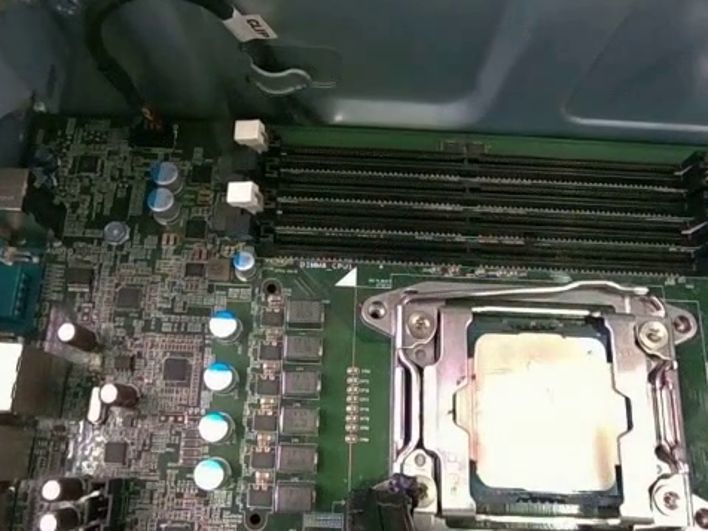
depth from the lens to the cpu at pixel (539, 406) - 16.6 cm
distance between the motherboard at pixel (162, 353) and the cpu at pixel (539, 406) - 11.0 cm
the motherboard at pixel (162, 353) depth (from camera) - 17.3 cm
